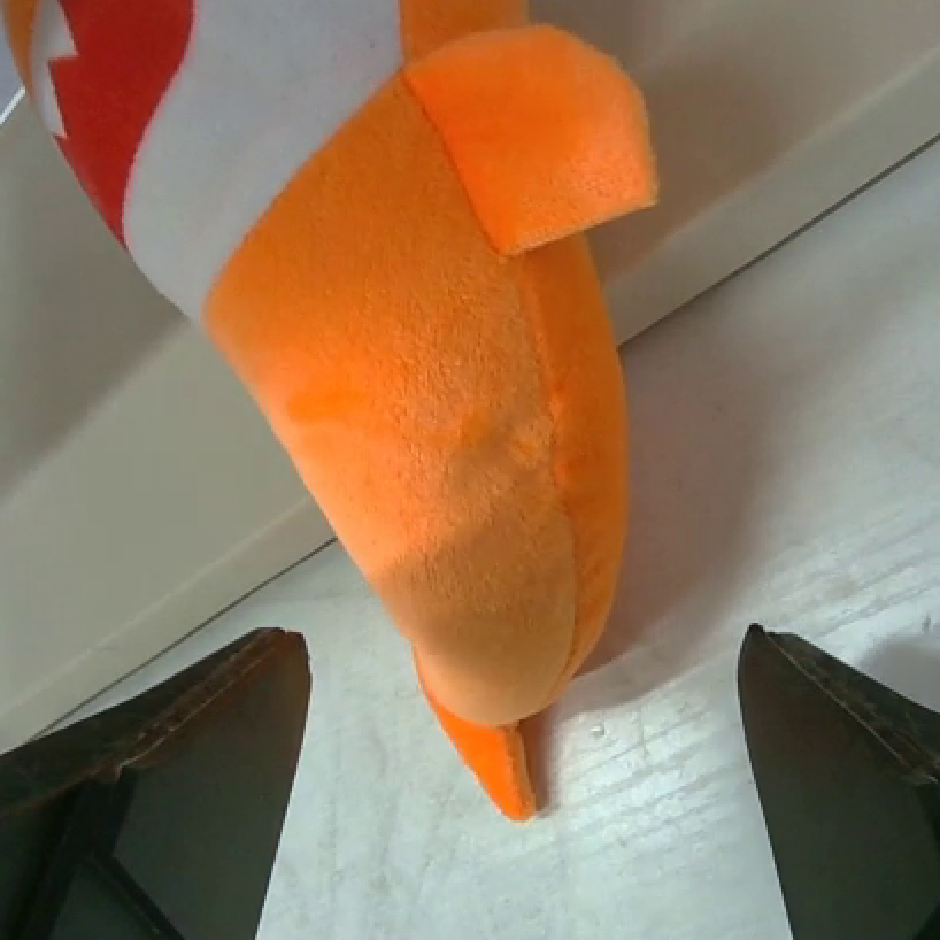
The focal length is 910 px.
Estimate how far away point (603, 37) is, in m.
0.200
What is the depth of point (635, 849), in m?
0.198
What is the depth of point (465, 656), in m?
0.169
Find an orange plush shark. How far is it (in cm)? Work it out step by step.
Pixel: (357, 168)
Opposite edges: (258, 400), (646, 141)
Apparent size = √((646 - 258)² + (400 - 141)²) = 467 px
Real size ≈ 7.7 cm
Distance from the camera = focal length · real size / apparent size = 910 · 7.7 / 467 = 15.0 cm
